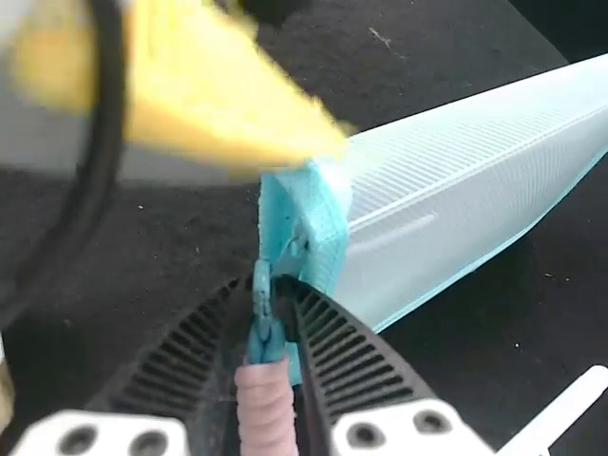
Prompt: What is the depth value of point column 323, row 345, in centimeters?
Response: 9.6cm

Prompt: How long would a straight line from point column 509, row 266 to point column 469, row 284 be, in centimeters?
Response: 3.3cm

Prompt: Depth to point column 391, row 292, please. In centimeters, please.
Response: 18.4cm

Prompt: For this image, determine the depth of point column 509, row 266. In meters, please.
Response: 0.261m

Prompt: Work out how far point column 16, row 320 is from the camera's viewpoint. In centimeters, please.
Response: 18.4cm

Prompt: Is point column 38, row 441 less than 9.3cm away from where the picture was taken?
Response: Yes

